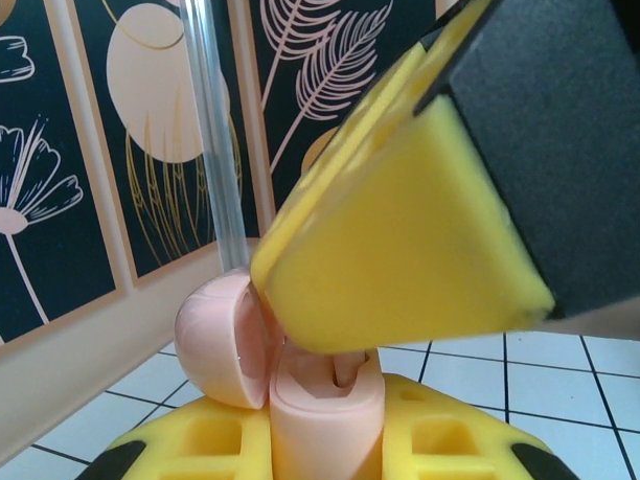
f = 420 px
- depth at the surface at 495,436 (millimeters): 63
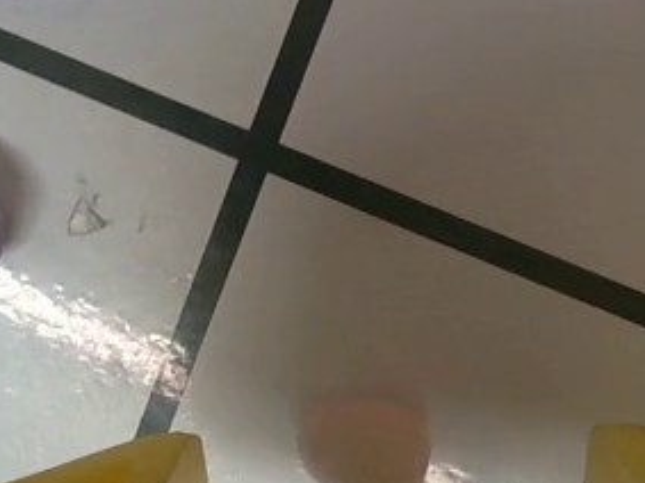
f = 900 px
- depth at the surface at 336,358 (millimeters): 118
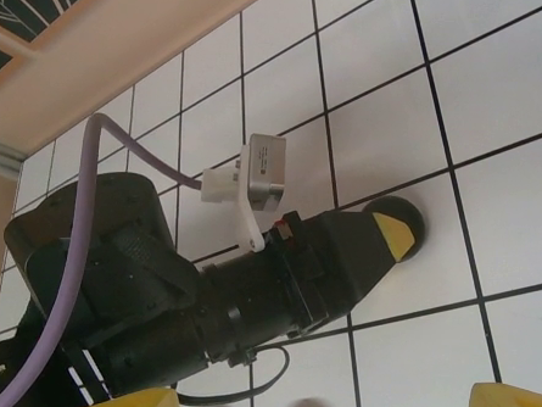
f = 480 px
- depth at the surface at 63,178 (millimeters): 744
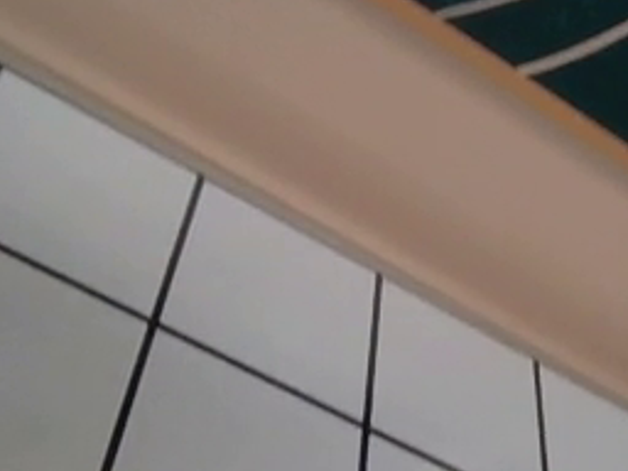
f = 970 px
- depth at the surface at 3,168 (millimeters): 392
